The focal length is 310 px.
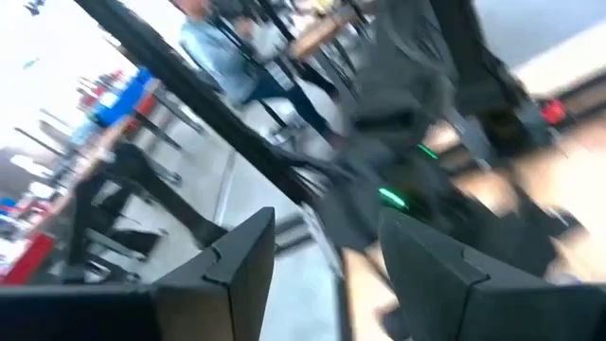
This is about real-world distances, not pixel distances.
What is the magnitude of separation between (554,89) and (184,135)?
16.009 feet

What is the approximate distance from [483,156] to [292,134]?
2282 mm

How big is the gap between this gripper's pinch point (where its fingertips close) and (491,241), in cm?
16.8

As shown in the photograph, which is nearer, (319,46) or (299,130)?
(319,46)

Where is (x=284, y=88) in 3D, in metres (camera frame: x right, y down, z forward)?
(-0.111, -0.518, 2.006)

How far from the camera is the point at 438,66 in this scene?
0.271m

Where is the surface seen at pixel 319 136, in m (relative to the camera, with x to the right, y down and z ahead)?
(0.144, -0.250, 2.464)

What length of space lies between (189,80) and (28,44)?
503.1 cm

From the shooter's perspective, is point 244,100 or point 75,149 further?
point 75,149

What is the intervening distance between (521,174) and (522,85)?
0.142 metres

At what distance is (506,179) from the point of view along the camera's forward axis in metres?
0.506

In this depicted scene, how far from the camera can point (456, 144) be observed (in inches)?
23.08

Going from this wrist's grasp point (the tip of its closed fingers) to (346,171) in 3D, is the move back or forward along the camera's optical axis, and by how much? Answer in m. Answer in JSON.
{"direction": "forward", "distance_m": 0.133}

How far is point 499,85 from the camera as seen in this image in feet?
1.420

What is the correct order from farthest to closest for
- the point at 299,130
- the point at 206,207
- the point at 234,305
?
1. the point at 206,207
2. the point at 299,130
3. the point at 234,305

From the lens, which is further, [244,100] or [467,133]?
[244,100]

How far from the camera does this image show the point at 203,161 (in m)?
3.850

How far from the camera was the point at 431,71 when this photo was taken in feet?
0.886

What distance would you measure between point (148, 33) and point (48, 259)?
2.864 m

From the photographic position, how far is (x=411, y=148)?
0.260 m

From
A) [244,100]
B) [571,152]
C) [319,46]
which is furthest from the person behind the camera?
[244,100]

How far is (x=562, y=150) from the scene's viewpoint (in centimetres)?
47.8

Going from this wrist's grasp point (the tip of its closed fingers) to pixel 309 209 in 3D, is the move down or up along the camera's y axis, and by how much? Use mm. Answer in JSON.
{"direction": "down", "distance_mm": 64}

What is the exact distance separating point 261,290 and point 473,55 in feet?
1.486

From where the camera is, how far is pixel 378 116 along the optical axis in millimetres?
277

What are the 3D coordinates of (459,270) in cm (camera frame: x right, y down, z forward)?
(3.2, 2.1, 6.3)

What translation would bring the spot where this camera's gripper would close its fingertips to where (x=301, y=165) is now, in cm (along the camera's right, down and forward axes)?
(-1.0, -2.4, 44.3)
